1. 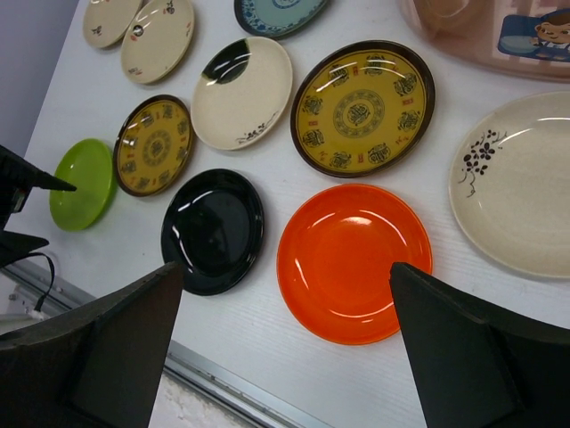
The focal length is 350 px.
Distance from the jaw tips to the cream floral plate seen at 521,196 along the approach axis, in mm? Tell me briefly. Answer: Around 120mm forward.
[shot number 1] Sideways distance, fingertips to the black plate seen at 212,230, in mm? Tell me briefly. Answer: About 88mm to the left.
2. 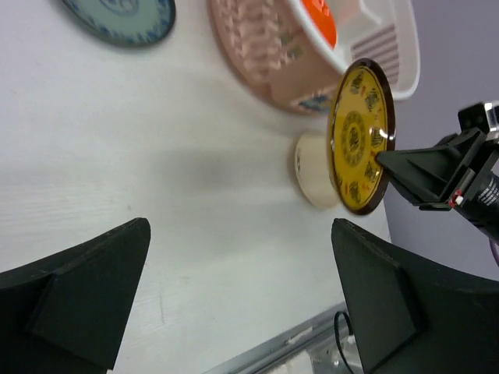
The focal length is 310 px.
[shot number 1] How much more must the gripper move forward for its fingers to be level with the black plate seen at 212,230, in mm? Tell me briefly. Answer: The black plate seen at 212,230: 185mm.
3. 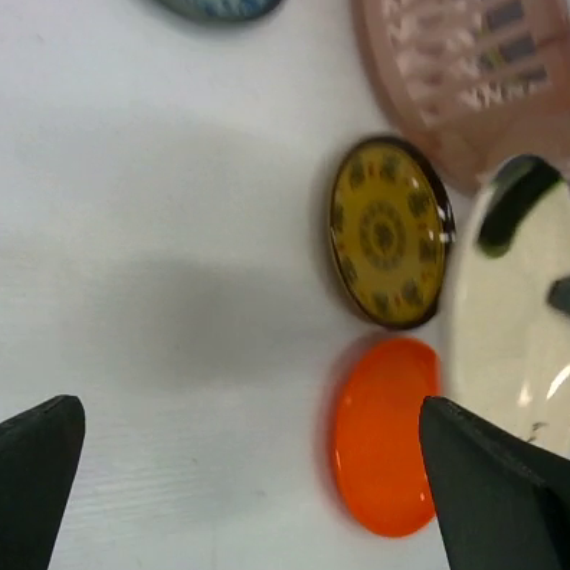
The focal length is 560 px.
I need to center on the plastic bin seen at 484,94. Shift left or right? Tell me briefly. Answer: Right, I think.
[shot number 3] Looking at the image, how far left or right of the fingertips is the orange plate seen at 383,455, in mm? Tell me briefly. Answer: 91mm to the right or so.
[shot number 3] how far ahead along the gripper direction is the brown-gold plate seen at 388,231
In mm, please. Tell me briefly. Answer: 266mm in the pointing direction.
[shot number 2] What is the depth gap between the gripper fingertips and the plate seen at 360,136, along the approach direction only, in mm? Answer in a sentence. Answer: The plate seen at 360,136 is 164mm ahead.
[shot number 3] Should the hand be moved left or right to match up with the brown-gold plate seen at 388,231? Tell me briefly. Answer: Right, as far as I can tell.
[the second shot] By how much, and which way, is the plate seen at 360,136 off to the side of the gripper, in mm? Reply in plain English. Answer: 120mm to the right to line up with the plate seen at 360,136.
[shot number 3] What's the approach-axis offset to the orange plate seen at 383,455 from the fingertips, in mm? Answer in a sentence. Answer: I'd say 124mm.
